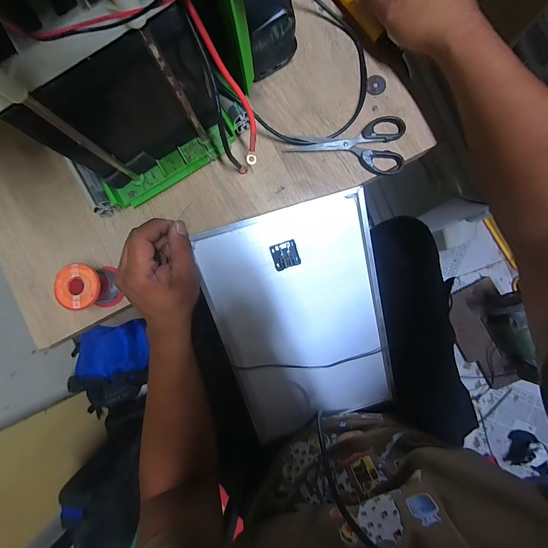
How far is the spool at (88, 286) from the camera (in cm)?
33.4
